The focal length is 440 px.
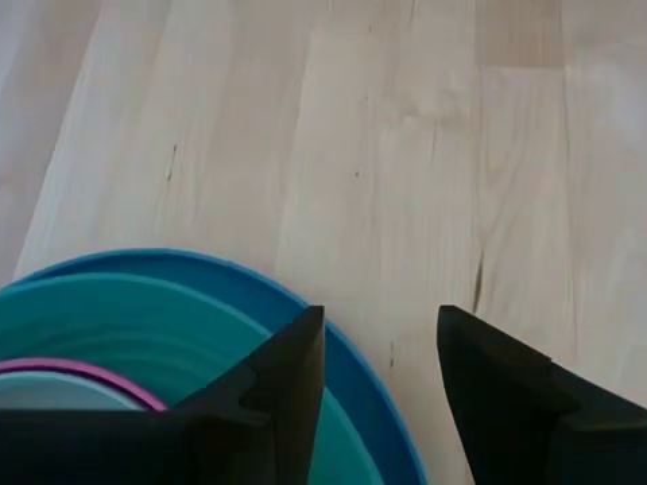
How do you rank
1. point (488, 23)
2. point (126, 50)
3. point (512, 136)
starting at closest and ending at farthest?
point (512, 136)
point (488, 23)
point (126, 50)

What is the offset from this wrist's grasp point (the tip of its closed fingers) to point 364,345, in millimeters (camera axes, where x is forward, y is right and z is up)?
(96, 5, -28)

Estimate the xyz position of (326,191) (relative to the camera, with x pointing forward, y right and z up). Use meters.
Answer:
(0.230, 0.002, 0.027)

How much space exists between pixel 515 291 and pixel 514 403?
14.9 centimetres

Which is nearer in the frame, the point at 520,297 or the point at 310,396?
the point at 310,396

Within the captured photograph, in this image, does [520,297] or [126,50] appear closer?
[520,297]

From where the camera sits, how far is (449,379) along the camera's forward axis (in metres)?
0.094

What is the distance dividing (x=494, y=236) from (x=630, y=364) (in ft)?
0.268

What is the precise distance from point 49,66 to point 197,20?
98 millimetres

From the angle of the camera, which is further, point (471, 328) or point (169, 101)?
point (169, 101)

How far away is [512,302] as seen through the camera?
20.2 cm

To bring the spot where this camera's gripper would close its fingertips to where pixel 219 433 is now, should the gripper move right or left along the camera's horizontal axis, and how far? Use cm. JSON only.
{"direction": "left", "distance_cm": 2.3}

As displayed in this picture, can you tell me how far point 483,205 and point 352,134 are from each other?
0.260 feet

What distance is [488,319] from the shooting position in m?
0.201

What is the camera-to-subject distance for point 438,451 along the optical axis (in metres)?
0.187

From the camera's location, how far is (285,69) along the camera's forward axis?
25.6 cm

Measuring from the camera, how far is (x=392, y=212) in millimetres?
222

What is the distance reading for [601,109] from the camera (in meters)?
0.224

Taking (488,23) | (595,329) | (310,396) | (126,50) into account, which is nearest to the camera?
(310,396)

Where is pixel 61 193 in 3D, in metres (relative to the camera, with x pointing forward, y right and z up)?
(0.251, -0.148, 0.028)

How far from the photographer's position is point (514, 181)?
21.9 centimetres

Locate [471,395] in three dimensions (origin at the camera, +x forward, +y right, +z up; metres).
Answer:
(0.083, 0.029, -0.030)

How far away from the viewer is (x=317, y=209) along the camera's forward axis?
228mm

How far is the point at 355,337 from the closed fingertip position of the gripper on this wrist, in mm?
101

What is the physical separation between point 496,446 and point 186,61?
26.7 cm

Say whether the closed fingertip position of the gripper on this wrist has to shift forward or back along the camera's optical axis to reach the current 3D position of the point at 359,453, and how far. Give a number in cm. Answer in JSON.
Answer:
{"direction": "forward", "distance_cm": 5.5}
